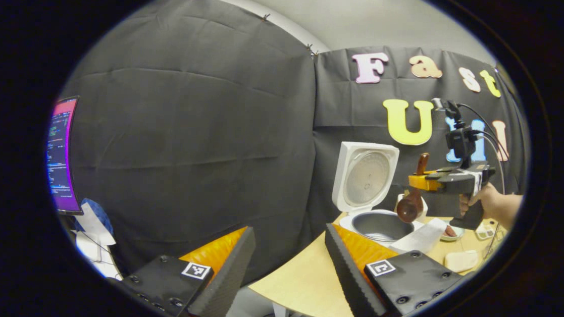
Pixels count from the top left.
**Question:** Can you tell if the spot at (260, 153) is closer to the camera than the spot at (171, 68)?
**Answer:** No

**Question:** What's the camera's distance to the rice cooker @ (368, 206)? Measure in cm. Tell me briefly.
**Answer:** The rice cooker @ (368, 206) is at a depth of 53 cm.

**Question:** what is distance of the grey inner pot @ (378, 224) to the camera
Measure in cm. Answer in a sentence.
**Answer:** The grey inner pot @ (378, 224) appears at a camera distance of 51 cm.

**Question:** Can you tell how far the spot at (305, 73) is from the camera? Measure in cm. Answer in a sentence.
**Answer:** The picture puts the spot at (305, 73) at a depth of 112 cm.

